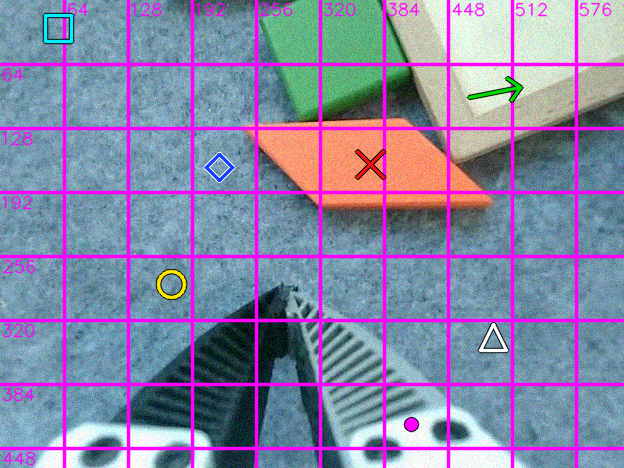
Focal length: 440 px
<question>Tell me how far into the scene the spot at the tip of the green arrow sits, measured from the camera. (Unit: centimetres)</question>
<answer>Around 12.3 cm</answer>
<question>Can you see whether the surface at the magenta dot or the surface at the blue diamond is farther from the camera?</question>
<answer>The surface at the blue diamond</answer>
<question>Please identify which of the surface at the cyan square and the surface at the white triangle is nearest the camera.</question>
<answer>The surface at the white triangle</answer>
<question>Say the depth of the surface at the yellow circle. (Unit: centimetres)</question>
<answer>Around 14.5 cm</answer>
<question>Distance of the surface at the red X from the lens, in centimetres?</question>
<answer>Around 12.5 cm</answer>
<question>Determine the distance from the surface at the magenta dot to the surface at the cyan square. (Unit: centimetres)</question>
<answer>Around 17.5 cm</answer>
